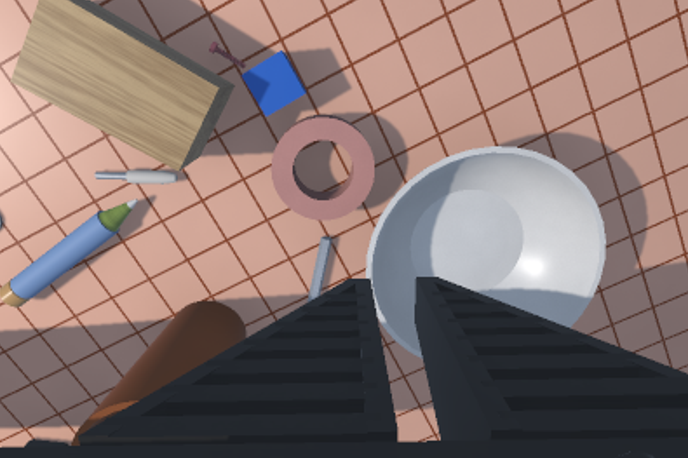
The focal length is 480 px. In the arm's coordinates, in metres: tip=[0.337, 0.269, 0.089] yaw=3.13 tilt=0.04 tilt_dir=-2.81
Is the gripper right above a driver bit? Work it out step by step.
Driver bit: at (319, 267)
Where the gripper would land: (349, 160)
Offset right in the image ~ -0.019 m
Offset up in the image ~ -0.062 m
Image right, in the arm's axes = (cos(yaw), sin(yaw)) = (cos(3.13), sin(3.13)) = (-1.000, 0.012)
Image up, in the arm's axes = (-sin(yaw), cos(yaw)) = (-0.012, -1.000)
Move = offset right * image right + offset up * image up = -0.019 * (-1.000, 0.012) + (-0.062) * (-0.012, -1.000) = (0.020, 0.062) m
Goal = tip + move = (0.337, 0.269) + (0.020, 0.062) = (0.357, 0.331) m
Length of the move = sqrt(0.020**2 + 0.062**2) = 0.065 m
Lined up (within 0.02 m)? 0.065 >= 0.02, so no
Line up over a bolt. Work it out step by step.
Bolt: at (225, 54)
Where the gripper would land: (349, 160)
Offset right in the image ~ -0.064 m
Offset up in the image ~ 0.056 m
Image right, in the arm's axes = (cos(yaw), sin(yaw)) = (cos(3.13), sin(3.13)) = (-1.000, 0.012)
Image up, in the arm's axes = (-sin(yaw), cos(yaw)) = (-0.012, -1.000)
Move = offset right * image right + offset up * image up = -0.064 * (-1.000, 0.012) + 0.056 * (-0.012, -1.000) = (0.063, -0.057) m
Goal = tip + move = (0.337, 0.269) + (0.063, -0.057) = (0.400, 0.212) m
Length of the move = sqrt(0.063**2 + (-0.057)**2) = 0.085 m
Already lined up (within 0.02 m)? 0.085 >= 0.02, so no
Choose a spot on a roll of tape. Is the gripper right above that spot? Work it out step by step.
Roll of tape: at (323, 199)
Where the gripper would land: (349, 160)
Offset right in the image ~ -0.016 m
Offset up in the image ~ -0.018 m
Image right, in the arm's axes = (cos(yaw), sin(yaw)) = (cos(3.13), sin(3.13)) = (-1.000, 0.012)
Image up, in the arm's axes = (-sin(yaw), cos(yaw)) = (-0.012, -1.000)
Move = offset right * image right + offset up * image up = -0.016 * (-1.000, 0.012) + (-0.018) * (-0.012, -1.000) = (0.016, 0.018) m
Goal = tip + move = (0.337, 0.269) + (0.016, 0.018) = (0.353, 0.287) m
Length of the move = sqrt(0.016**2 + 0.018**2) = 0.024 m
Lined up (within 0.02 m)? 0.024 >= 0.02, so no
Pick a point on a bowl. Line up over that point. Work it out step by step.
Bowl: at (488, 237)
Where the gripper would land: (349, 160)
Offset right in the image ~ 0.081 m
Offset up in the image ~ -0.047 m
Image right, in the arm's axes = (cos(yaw), sin(yaw)) = (cos(3.13), sin(3.13)) = (-1.000, 0.012)
Image up, in the arm's axes = (-sin(yaw), cos(yaw)) = (-0.012, -1.000)
Move = offset right * image right + offset up * image up = 0.081 * (-1.000, 0.012) + (-0.047) * (-0.012, -1.000) = (-0.080, 0.048) m
Goal = tip + move = (0.337, 0.269) + (-0.080, 0.048) = (0.257, 0.317) m
Length of the move = sqrt((-0.080)**2 + 0.048**2) = 0.093 m
Already lined up (within 0.02 m)? 0.093 >= 0.02, so no
